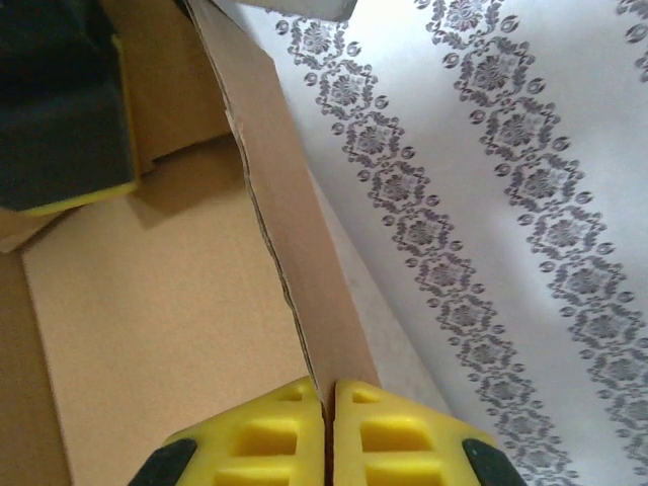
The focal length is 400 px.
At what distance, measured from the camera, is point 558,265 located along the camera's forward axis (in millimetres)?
423

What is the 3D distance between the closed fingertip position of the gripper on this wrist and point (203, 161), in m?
0.108

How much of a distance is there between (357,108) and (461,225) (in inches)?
6.71

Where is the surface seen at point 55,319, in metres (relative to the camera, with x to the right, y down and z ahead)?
(-0.125, 0.033, 0.183)

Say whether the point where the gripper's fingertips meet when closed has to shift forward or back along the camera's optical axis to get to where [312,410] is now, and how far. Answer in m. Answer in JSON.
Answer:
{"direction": "back", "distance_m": 0.020}

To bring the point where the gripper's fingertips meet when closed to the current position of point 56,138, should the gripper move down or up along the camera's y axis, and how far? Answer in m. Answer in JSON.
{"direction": "up", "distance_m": 0.061}

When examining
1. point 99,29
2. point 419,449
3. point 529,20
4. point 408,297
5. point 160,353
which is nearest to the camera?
point 419,449

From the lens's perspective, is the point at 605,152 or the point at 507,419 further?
the point at 507,419

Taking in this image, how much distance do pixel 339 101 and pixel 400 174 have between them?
10.3 centimetres

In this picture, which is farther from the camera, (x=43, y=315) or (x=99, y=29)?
(x=43, y=315)

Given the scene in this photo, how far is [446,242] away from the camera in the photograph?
17.91 inches

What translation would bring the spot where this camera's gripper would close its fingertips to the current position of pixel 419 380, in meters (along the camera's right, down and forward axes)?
(0.114, 0.125, 0.385)

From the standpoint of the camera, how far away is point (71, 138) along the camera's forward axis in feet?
0.306

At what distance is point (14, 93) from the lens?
84mm

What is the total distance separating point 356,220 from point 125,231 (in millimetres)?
331

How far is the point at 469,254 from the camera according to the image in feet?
1.483

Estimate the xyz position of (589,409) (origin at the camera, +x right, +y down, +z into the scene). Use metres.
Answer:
(0.323, 0.197, 0.479)

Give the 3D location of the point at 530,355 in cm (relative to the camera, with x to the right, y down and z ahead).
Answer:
(24.8, 13.1, 47.7)

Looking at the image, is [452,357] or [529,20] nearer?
[529,20]

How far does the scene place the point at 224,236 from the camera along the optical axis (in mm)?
161

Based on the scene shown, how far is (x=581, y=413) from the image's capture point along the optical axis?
1.589 feet

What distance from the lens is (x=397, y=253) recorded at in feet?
1.576

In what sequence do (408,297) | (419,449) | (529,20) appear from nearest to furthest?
(419,449), (529,20), (408,297)

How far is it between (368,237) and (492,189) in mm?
149

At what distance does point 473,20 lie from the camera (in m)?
0.361

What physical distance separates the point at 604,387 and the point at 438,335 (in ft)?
0.639

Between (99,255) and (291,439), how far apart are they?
146 mm
